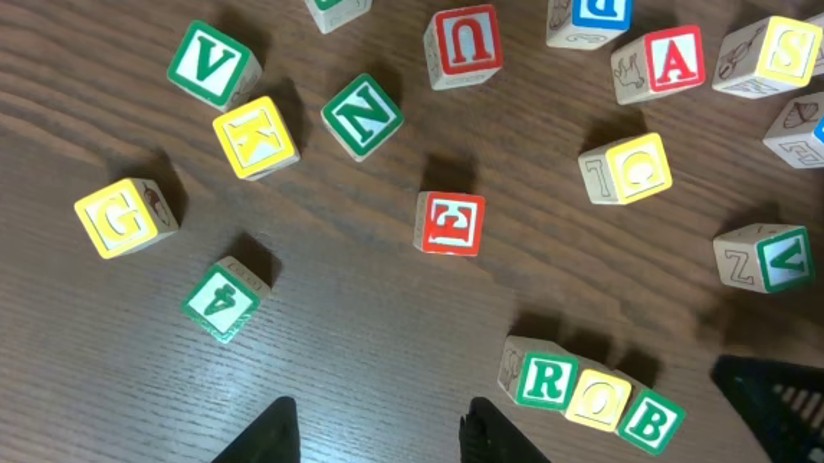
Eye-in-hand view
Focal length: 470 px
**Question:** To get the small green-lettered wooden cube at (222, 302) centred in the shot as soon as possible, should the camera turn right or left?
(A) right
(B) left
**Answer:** B

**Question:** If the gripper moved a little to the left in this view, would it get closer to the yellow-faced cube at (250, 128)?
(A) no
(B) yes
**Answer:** B

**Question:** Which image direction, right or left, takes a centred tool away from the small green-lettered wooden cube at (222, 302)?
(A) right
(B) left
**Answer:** A

